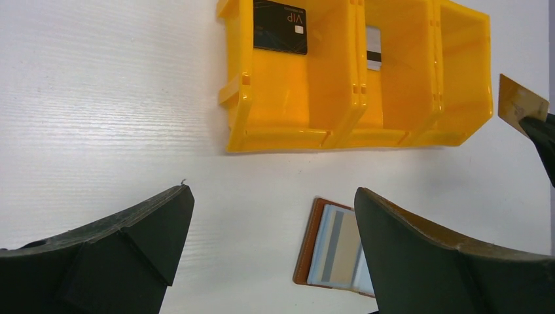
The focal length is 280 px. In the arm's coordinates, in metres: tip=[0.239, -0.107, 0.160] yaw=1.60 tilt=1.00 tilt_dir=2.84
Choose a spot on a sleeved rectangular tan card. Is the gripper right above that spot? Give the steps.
Sleeved rectangular tan card: at (521, 104)
Going straight down, the gripper lands at: (209, 181)
Offset right in the picture: about 0.287 m
Offset up in the picture: about 0.081 m
Picture right, in the arm's axes = (cos(yaw), sin(yaw)) = (cos(1.60), sin(1.60)) = (-0.029, 1.000)
Picture up, in the arm's axes = (-sin(yaw), cos(yaw)) = (-1.000, -0.029)
Move = offset right * picture right + offset up * picture up = 0.287 * (-0.029, 1.000) + 0.081 * (-1.000, -0.029) = (-0.089, 0.285) m
Goal = tip + move = (0.239, -0.107) + (-0.089, 0.285) = (0.150, 0.178) m
Length of the move = sqrt((-0.089)^2 + 0.285^2) = 0.299 m
Lined up (within 0.02 m)? 0.299 >= 0.02, so no
